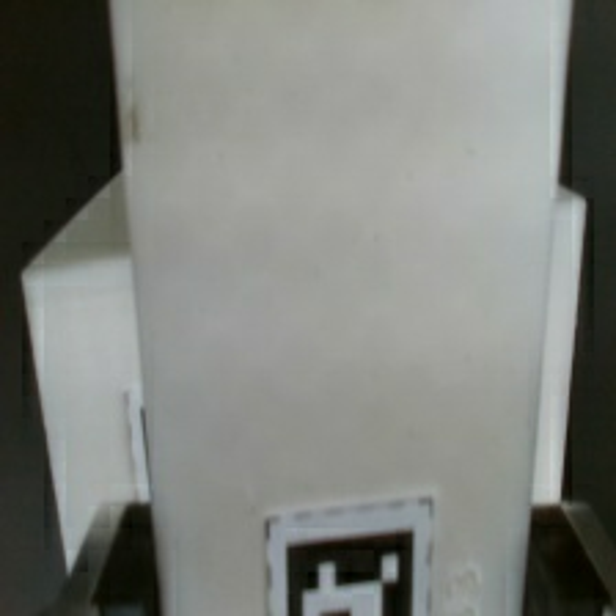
Need depth of the surface at (86, 284) from the camera. (Unit: metres) Answer: 0.097
